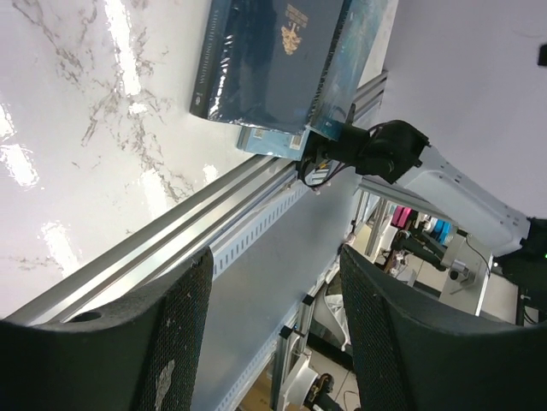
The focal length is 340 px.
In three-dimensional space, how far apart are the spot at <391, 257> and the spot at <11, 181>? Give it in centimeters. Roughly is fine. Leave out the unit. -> 355
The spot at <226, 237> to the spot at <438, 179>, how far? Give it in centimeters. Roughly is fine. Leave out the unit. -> 31
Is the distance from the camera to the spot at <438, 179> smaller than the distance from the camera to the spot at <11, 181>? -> No
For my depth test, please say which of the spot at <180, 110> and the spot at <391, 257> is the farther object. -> spot at <391, 257>
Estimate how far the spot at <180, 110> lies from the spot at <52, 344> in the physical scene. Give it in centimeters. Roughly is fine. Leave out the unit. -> 25
